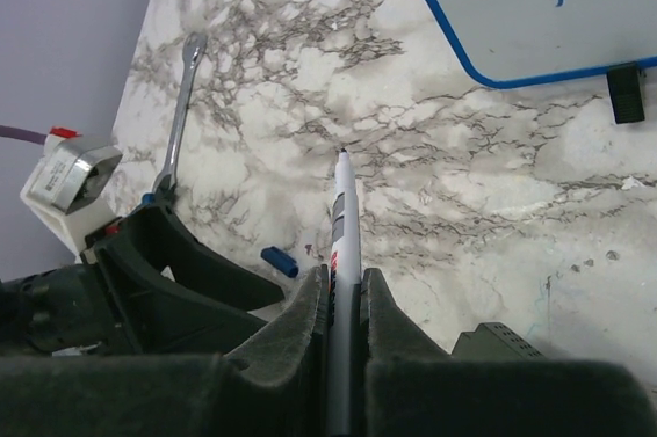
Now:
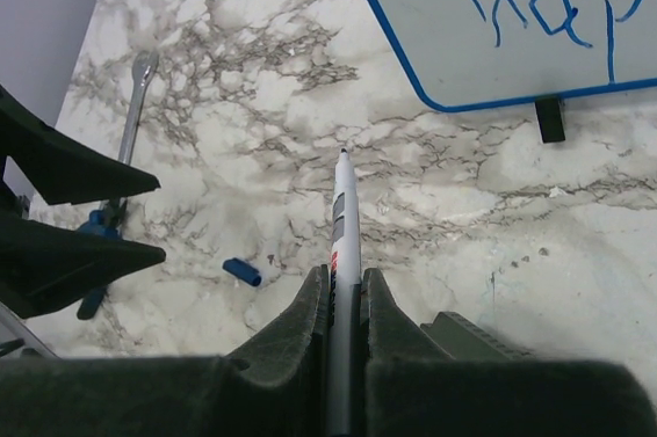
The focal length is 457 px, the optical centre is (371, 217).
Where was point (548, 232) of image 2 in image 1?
[619, 232]
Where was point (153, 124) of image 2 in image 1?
[201, 107]
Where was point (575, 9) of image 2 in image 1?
out of view
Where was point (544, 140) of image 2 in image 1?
[618, 120]
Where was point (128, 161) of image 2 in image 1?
[178, 145]
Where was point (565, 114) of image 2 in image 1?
[646, 87]
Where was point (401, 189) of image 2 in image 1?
[446, 177]
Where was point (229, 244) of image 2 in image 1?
[268, 231]
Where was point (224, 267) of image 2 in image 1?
[262, 255]
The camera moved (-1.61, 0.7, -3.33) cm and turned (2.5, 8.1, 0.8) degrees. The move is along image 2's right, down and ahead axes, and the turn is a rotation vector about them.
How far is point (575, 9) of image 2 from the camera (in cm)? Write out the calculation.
Same point in image 1: out of view, so can't triangulate
Estimated depth ≈ 21.9 cm
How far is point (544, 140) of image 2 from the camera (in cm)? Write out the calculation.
Same point in image 1: (618, 120)
Lens distortion: small
With the camera's turn undone = (618, 120) rotated by (-2.5, -8.1, -0.8) degrees = (537, 143)
Disparity in x = 537 - 544 = -7 px, too small to triangulate
Estimated depth ≈ 27.3 cm
